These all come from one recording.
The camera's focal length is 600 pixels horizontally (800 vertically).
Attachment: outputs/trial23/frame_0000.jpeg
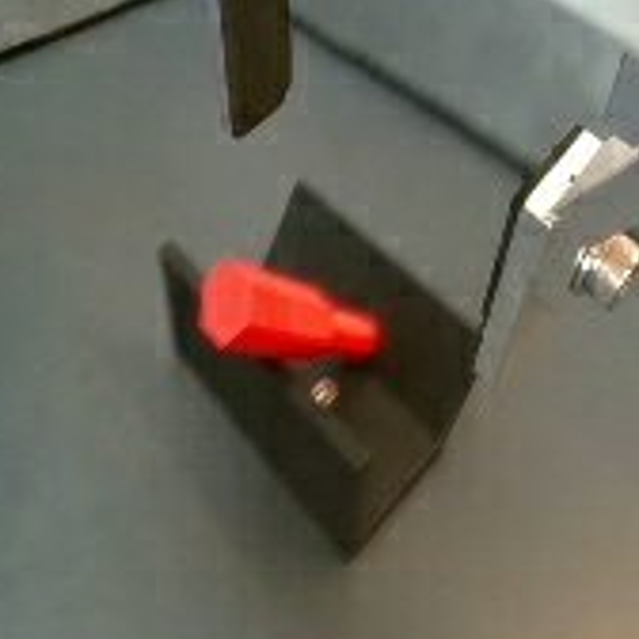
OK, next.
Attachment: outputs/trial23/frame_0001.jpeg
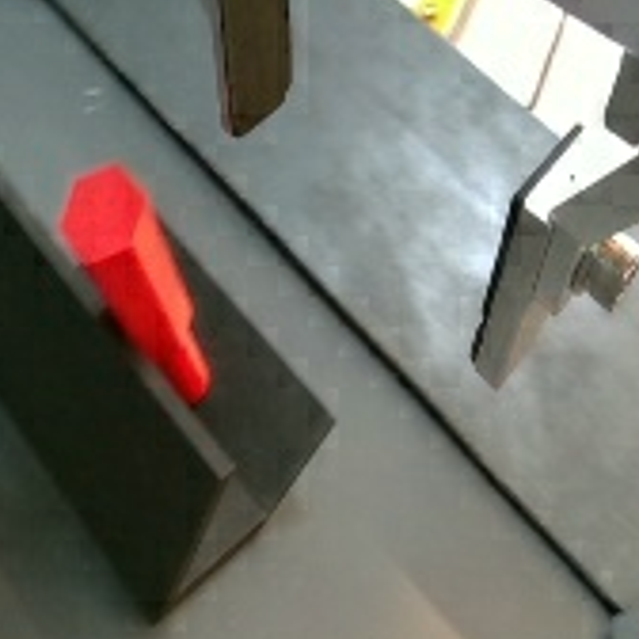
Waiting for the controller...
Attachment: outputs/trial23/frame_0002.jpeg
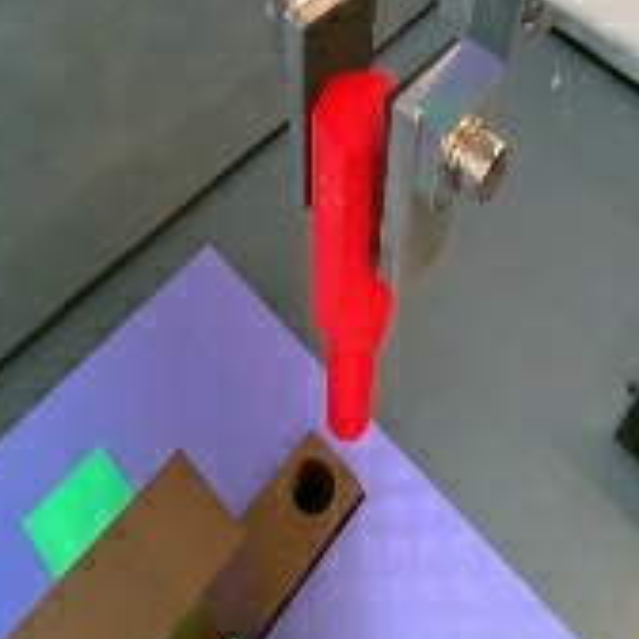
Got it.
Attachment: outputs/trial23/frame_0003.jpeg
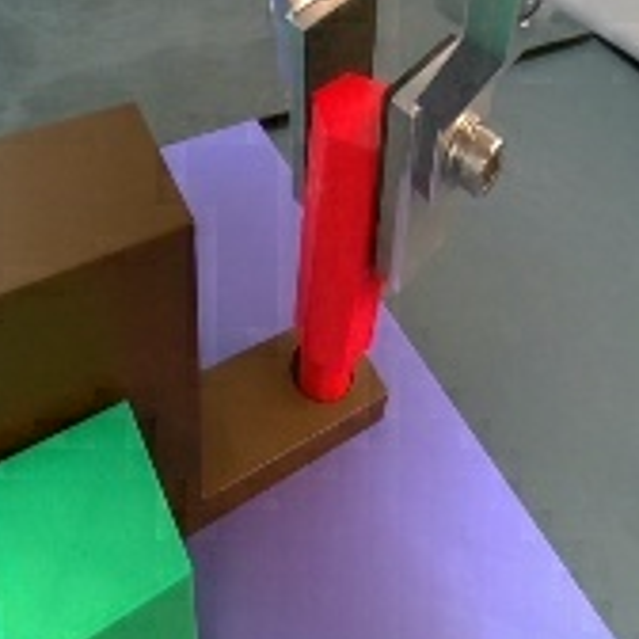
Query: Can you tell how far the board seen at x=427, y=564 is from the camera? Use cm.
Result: 16.1 cm
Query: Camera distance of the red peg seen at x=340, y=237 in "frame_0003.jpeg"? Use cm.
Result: 14.6 cm
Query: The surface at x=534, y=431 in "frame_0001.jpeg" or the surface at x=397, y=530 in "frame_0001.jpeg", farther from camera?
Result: the surface at x=534, y=431 in "frame_0001.jpeg"
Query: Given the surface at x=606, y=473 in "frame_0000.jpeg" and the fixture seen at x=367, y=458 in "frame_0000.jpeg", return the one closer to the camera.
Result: the fixture seen at x=367, y=458 in "frame_0000.jpeg"
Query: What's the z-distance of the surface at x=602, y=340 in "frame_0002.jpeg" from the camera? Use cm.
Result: 36.9 cm
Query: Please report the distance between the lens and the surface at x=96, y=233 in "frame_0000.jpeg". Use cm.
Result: 34.1 cm
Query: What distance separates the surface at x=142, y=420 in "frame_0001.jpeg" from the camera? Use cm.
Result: 17.2 cm
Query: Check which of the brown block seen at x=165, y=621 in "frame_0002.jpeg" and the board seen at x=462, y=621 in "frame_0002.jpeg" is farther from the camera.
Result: the board
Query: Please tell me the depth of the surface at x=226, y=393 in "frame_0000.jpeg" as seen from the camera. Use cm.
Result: 26.5 cm
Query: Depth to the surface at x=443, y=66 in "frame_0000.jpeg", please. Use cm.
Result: 42.1 cm
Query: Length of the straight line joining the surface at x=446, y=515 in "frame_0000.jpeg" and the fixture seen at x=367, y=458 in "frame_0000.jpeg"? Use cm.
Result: 6.4 cm
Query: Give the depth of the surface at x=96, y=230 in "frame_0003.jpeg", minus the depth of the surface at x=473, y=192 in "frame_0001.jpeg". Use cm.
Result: -33.2 cm
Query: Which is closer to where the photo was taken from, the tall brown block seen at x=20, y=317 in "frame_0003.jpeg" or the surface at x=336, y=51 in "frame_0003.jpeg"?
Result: the tall brown block seen at x=20, y=317 in "frame_0003.jpeg"
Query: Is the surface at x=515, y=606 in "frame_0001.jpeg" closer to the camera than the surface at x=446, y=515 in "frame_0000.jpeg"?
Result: no
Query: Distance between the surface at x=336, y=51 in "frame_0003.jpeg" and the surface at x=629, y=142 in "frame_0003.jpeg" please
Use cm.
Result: 34.8 cm
